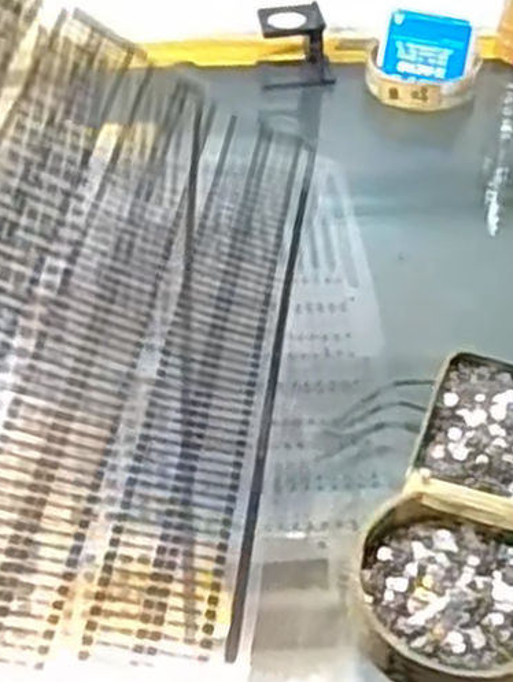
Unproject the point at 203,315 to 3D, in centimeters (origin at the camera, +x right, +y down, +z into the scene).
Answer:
(-2.7, -1.4, 54.1)

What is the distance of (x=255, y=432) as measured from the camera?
498mm

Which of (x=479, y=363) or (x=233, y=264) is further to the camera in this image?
(x=233, y=264)

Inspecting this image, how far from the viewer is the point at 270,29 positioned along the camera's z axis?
2.375 ft

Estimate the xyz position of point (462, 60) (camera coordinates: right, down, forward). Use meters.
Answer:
(0.147, -0.200, 0.715)

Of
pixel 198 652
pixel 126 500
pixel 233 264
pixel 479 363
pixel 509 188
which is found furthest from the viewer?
pixel 509 188

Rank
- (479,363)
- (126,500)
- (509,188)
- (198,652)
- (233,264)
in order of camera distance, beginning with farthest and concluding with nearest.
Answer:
(509,188) → (233,264) → (479,363) → (126,500) → (198,652)

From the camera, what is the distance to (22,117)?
0.54 m

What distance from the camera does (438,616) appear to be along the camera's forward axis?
1.374 feet

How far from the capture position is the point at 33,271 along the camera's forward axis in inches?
20.19

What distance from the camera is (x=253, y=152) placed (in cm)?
62.0

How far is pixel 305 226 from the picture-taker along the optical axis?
2.012 feet

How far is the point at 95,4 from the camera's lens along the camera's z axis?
0.82 metres

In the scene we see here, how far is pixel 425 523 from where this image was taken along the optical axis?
45.1cm

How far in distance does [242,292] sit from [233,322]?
23 millimetres

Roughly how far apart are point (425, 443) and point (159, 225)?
0.19 meters

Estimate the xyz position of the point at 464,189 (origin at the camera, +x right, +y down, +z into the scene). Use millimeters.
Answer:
(179, -130, 874)

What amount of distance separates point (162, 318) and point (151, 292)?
0.02 m

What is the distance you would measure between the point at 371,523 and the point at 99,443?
127 mm

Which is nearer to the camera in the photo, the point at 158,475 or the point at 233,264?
the point at 158,475

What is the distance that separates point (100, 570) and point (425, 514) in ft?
0.45

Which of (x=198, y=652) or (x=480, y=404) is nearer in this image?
(x=198, y=652)

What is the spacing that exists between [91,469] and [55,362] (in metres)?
0.06
